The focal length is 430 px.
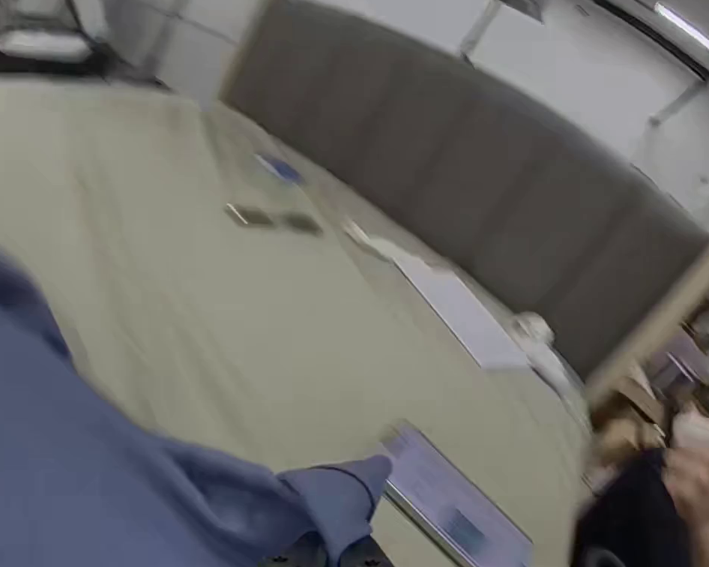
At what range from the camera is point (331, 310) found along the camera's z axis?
1.399 feet

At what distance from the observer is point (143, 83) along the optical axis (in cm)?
269.6

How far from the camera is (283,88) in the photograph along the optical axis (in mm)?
874

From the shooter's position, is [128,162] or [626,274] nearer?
[128,162]

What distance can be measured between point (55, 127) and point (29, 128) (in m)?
0.04

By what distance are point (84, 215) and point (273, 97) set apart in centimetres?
65.2

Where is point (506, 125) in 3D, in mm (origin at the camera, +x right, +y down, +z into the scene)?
(262, -282, 692)

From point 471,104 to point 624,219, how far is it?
0.33 meters

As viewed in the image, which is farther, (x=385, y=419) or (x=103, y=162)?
(x=103, y=162)

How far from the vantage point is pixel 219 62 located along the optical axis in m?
2.33

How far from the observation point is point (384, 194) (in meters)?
0.80

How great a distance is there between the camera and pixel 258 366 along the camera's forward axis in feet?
0.99

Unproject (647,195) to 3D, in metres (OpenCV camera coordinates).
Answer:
(0.490, -0.167, 0.607)

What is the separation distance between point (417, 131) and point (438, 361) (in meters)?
0.48

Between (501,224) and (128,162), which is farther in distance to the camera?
(501,224)

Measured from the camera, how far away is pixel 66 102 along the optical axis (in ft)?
1.82

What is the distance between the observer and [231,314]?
0.34 metres
